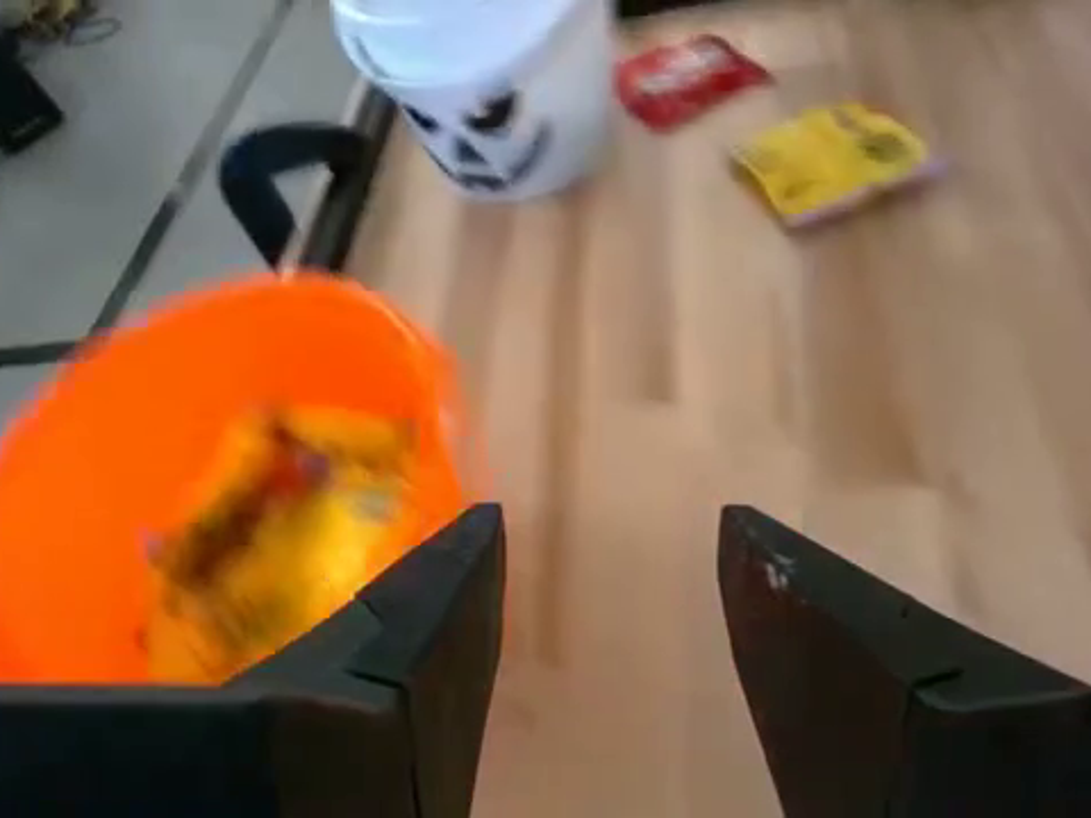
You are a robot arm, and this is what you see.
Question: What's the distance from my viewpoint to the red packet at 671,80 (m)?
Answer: 0.436 m

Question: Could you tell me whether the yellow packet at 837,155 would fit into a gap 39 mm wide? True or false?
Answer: false

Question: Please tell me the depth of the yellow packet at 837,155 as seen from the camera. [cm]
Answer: 36.8 cm

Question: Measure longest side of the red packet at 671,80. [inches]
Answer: 3.0 in

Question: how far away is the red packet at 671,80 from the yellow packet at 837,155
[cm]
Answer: 12.1 cm

